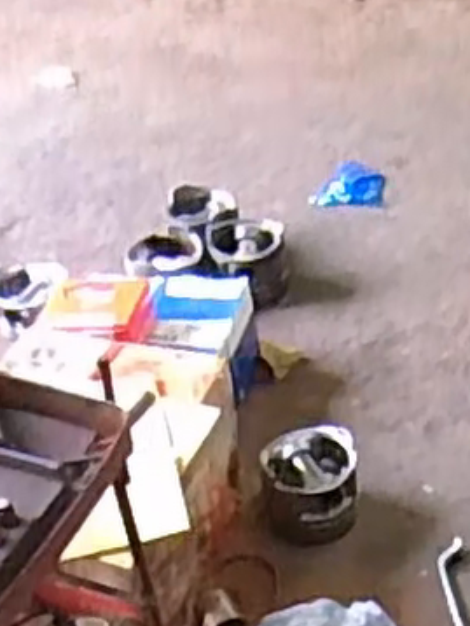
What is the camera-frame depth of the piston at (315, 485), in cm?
115.9
